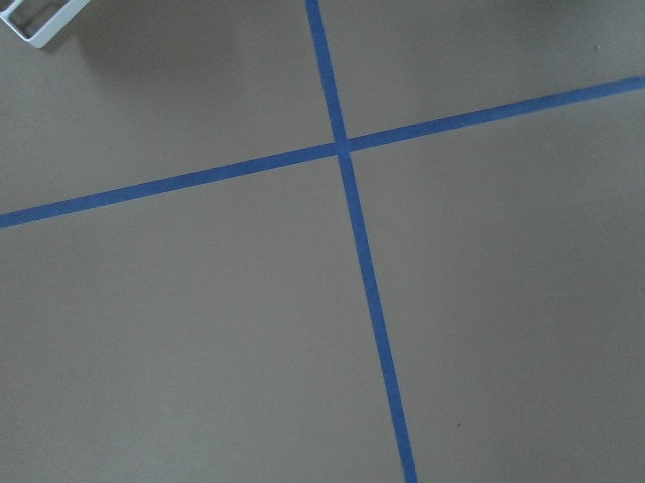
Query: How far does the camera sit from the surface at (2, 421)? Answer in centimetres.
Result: The depth is 34.5 cm.
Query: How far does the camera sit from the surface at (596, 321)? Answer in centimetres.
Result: The depth is 37.1 cm.
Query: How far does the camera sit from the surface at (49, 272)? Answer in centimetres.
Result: The depth is 34.4 cm.
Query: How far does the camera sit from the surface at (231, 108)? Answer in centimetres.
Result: The depth is 35.0 cm.
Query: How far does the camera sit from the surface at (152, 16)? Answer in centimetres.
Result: The depth is 34.5 cm.
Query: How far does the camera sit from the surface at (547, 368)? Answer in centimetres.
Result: The depth is 37.0 cm.
